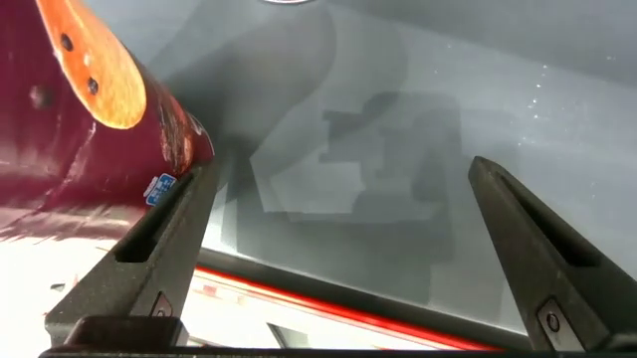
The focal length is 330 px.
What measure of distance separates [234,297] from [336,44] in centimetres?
13.2

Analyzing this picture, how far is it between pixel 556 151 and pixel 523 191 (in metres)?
0.088

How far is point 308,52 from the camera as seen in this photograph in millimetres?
164

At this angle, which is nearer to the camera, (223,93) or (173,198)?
(173,198)

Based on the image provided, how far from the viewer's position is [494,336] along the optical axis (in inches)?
5.66

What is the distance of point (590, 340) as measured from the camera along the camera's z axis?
65mm

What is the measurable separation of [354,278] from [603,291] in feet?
0.297

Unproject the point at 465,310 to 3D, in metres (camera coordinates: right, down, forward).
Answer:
(0.067, 0.059, 0.144)

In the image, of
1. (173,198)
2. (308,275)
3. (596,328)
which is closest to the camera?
(596,328)

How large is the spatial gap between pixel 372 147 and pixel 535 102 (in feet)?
0.292

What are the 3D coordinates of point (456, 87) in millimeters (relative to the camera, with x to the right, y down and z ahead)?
(71, -47, 165)

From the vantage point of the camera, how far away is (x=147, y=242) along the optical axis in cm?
8.6

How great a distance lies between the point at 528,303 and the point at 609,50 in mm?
168

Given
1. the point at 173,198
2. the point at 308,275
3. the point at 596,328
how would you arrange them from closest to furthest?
the point at 596,328
the point at 173,198
the point at 308,275

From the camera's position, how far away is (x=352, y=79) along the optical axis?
6.39 inches

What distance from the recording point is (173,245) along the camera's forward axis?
86 millimetres

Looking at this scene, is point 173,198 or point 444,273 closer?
point 173,198

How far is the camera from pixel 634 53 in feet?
0.571

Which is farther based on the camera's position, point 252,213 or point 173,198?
point 252,213

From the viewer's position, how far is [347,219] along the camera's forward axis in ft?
0.491

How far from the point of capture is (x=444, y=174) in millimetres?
156

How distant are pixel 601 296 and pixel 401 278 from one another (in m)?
0.083

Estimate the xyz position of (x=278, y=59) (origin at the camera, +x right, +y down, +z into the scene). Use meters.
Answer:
(-0.019, -0.060, 0.164)
